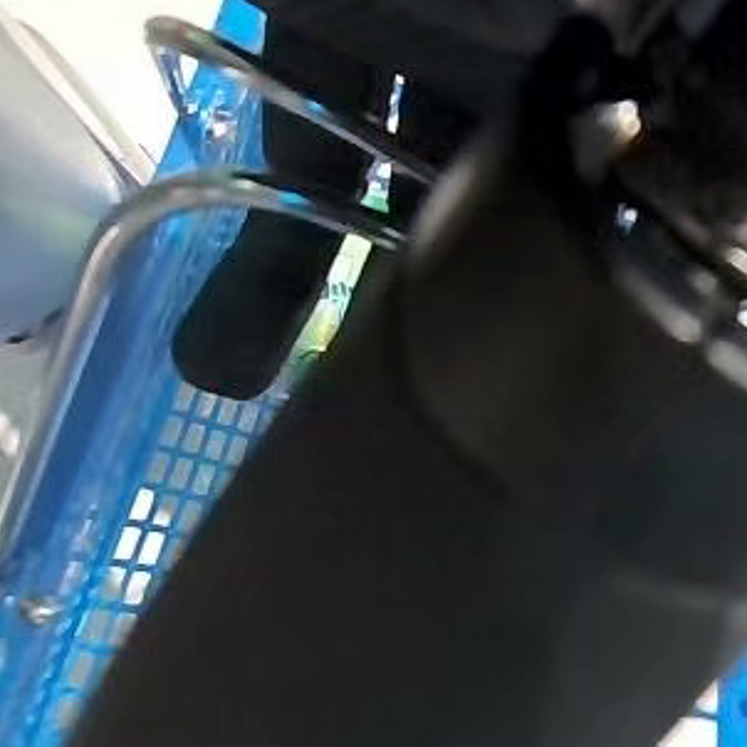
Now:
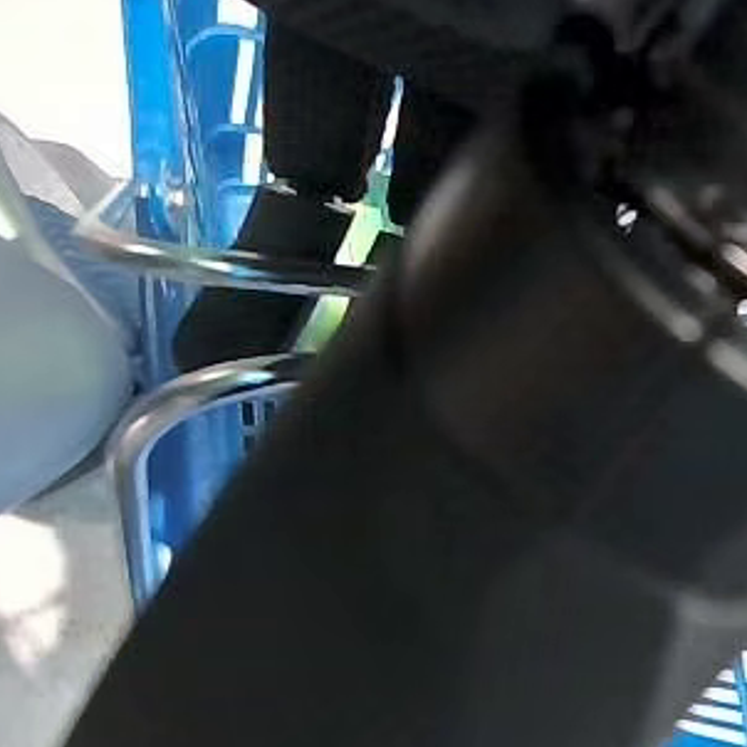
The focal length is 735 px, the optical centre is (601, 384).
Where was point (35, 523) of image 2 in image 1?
hidden
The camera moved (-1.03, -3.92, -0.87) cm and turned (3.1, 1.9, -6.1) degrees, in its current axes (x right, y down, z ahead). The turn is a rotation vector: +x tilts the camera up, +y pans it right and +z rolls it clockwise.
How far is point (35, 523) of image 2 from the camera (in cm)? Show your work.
In image 1: hidden, so can't triangulate
Depth by eye ~ 41.2 cm
